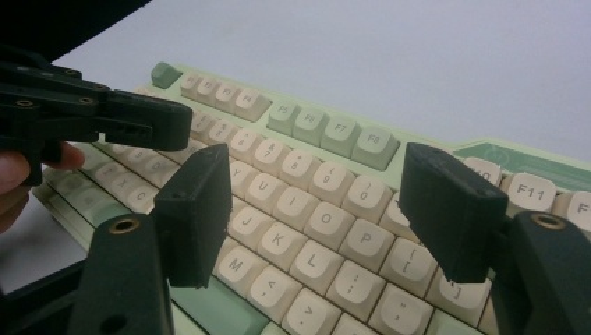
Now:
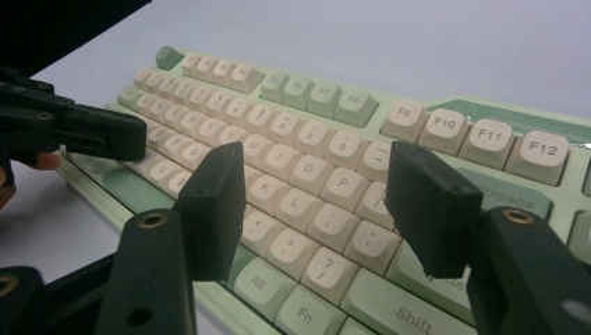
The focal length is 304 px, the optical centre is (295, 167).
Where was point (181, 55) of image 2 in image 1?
[179, 72]
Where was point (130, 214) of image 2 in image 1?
hidden
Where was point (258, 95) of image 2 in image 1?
[265, 124]
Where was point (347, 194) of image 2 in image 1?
[371, 253]
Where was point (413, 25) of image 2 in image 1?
[425, 46]
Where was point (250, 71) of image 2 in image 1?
[256, 98]
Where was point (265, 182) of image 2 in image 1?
[277, 232]
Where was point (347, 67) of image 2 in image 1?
[357, 90]
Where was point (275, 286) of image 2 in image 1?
out of view
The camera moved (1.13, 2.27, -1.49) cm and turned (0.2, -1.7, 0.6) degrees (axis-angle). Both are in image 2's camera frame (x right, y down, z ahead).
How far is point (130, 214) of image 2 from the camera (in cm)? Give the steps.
Match in image 1: hidden, so can't triangulate
Depth by eye ≈ 17.1 cm
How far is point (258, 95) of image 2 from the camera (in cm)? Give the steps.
Match in image 1: (265, 124)
Lens distortion: small
With the camera's turn undone = (265, 124) rotated by (-0.2, 1.7, -0.6) degrees = (274, 125)
Parallax in y = 125 − 95 = 30 px
Pixels from centre = 125 − 167 = -42 px
Depth = (focal length × move down − pixels from centre × move ahead) ÷ parallax = (304 × 2.27 − (-42) × (-1.49)) ÷ 30 = (690.08 − 62.58) ÷ 30 = 627.5 ÷ 30 = 20.9 cm
